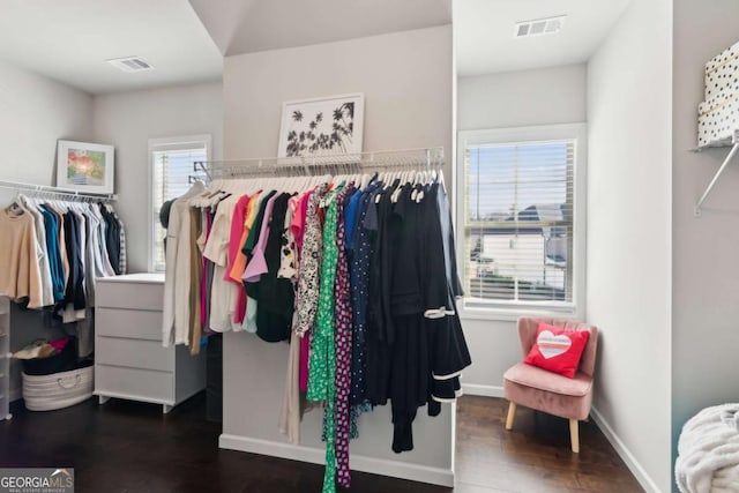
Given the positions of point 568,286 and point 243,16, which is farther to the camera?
point 568,286

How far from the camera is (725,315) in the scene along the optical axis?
1.64 metres

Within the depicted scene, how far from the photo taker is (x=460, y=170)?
3176mm

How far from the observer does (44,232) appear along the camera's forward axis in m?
2.76

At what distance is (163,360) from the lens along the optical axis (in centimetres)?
276

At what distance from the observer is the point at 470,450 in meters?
2.31

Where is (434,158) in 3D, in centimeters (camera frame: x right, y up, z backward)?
(36, 48, -196)

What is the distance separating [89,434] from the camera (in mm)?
2479

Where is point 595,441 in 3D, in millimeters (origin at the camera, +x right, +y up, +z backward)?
(1515, -1309, -2408)

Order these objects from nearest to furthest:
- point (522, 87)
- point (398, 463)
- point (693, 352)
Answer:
point (693, 352) < point (398, 463) < point (522, 87)

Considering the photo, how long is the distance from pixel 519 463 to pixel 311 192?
2029mm

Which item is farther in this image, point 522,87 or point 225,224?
point 522,87

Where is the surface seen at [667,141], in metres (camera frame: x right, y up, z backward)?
(1.43, 0.50, -1.72)

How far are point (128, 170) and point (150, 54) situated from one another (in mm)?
1237

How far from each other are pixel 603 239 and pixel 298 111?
225cm

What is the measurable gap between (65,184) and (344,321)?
128 inches

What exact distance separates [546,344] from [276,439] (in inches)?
77.3

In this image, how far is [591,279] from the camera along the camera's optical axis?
278 cm

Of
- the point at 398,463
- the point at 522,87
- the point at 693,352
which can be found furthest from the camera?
the point at 522,87

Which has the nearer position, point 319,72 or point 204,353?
point 319,72

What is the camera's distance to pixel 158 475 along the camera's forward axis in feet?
6.74

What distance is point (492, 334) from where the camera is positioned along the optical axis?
3098 mm

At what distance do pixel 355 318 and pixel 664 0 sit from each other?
7.00 ft
